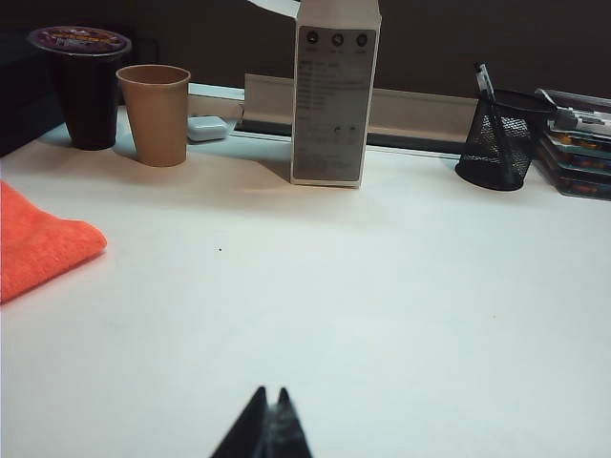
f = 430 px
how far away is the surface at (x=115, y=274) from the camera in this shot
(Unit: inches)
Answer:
13.1 in.
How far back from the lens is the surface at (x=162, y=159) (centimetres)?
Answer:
48.7 cm.
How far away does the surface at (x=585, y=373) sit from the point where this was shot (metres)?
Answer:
0.292 m.
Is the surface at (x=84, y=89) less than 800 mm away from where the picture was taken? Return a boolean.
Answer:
True
